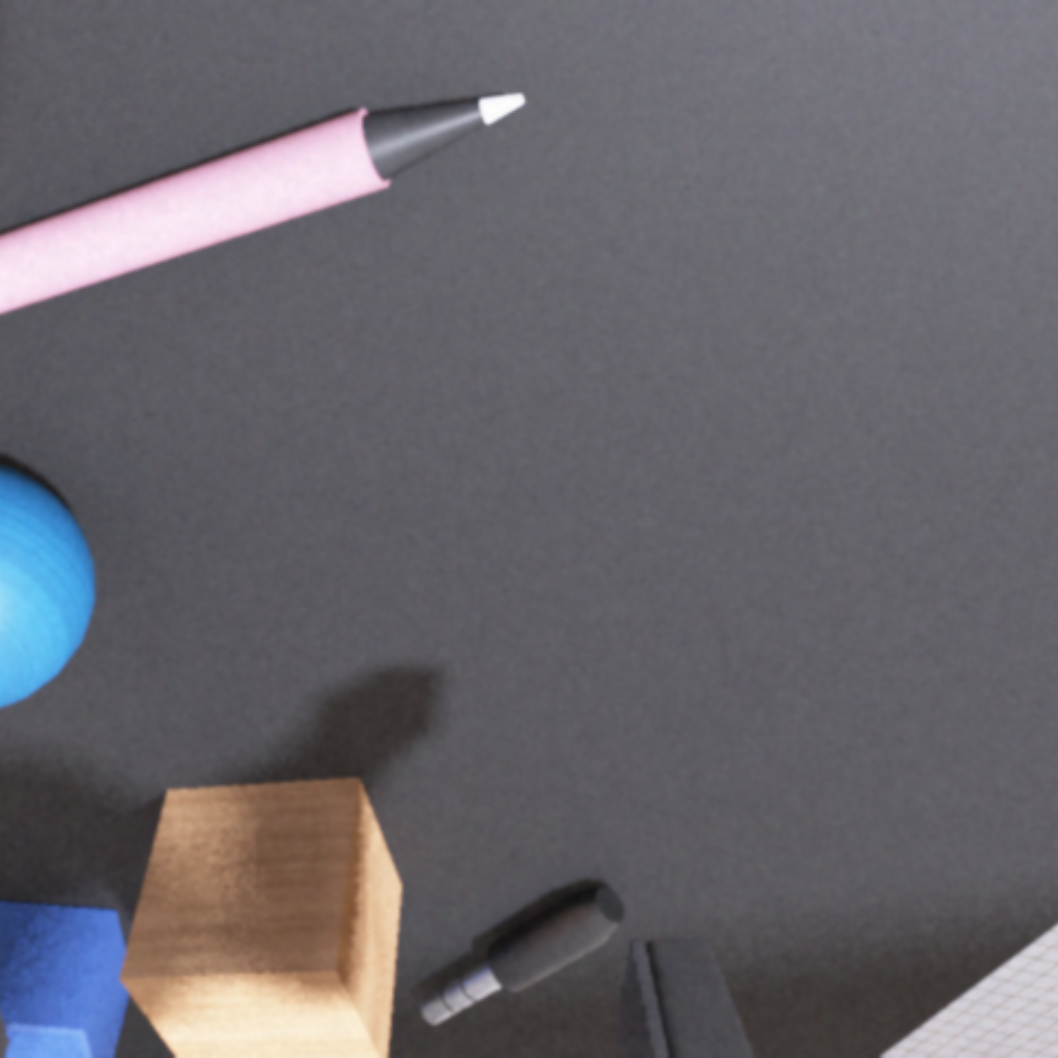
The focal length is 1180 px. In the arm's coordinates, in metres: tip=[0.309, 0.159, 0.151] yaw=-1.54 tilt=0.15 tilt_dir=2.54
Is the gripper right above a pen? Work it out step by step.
Pen: at (133, 230)
Where the gripper would land: (368, 566)
Error right in the image ≈ -0.026 m
Error up in the image ≈ 0.063 m
Image right, in the arm's axes = (cos(yaw), sin(yaw)) = (cos(-1.54), sin(-1.54)) = (0.031, -1.000)
Image up, in the arm's axes = (-sin(yaw), cos(yaw)) = (1.000, 0.031)
Move = error right × image right + error up × image up = -0.026 × (0.031, -1.000) + 0.063 × (1.000, 0.031) = (0.062, 0.028) m
Target = tip + move = (0.309, 0.159) + (0.062, 0.028) = (0.371, 0.187) m
Distance to move = √(0.062² + 0.028²) = 0.068 m
Lined up (within 0.02 m)? 0.068 ≥ 0.02, so no
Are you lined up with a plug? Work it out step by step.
Plug: at (532, 951)
Where the gripper would land: (368, 566)
Error right in the image ≈ 0.033 m
Error up in the image ≈ -0.101 m
Image right, in the arm's axes = (cos(yaw), sin(yaw)) = (cos(-1.54), sin(-1.54)) = (0.031, -1.000)
Image up, in the arm's axes = (-sin(yaw), cos(yaw)) = (1.000, 0.031)
Move = error right × image right + error up × image up = 0.033 × (0.031, -1.000) + (-0.101) × (1.000, 0.031) = (-0.100, -0.036) m
Target = tip + move = (0.309, 0.159) + (-0.100, -0.036) = (0.209, 0.123) m
Distance to move = √((-0.100)² + (-0.036)²) = 0.106 m
Lined up (within 0.02 m)? 0.106 ≥ 0.02, so no
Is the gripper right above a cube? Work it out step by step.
Cube: at (267, 924)
Where the gripper would land: (368, 566)
Error right in the image ≈ -0.017 m
Error up in the image ≈ -0.060 m
Image right, in the arm's axes = (cos(yaw), sin(yaw)) = (cos(-1.54), sin(-1.54)) = (0.031, -1.000)
Image up, in the arm's axes = (-sin(yaw), cos(yaw)) = (1.000, 0.031)
Move = error right × image right + error up × image up = -0.017 × (0.031, -1.000) + (-0.060) × (1.000, 0.031) = (-0.061, 0.015) m
Target = tip + move = (0.309, 0.159) + (-0.061, 0.015) = (0.248, 0.174) m
Distance to move = √((-0.061)² + 0.015²) = 0.063 m
Lined up (within 0.02 m)? 0.063 ≥ 0.02, so no
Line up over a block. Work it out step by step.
Block: at (42, 970)
Where the gripper would land: (368, 566)
Error right in the image ≈ -0.071 m
Error up in the image ≈ -0.110 m
Image right, in the arm's axes = (cos(yaw), sin(yaw)) = (cos(-1.54), sin(-1.54)) = (0.031, -1.000)
Image up, in the arm's axes = (-sin(yaw), cos(yaw)) = (1.000, 0.031)
Move = error right × image right + error up × image up = -0.071 × (0.031, -1.000) + (-0.110) × (1.000, 0.031) = (-0.112, 0.068) m
Target = tip + move = (0.309, 0.159) + (-0.112, 0.068) = (0.197, 0.227) m
Distance to move = √((-0.112)² + 0.068²) = 0.131 m
Lined up already (within 0.02 m)? 0.131 ≥ 0.02, so no
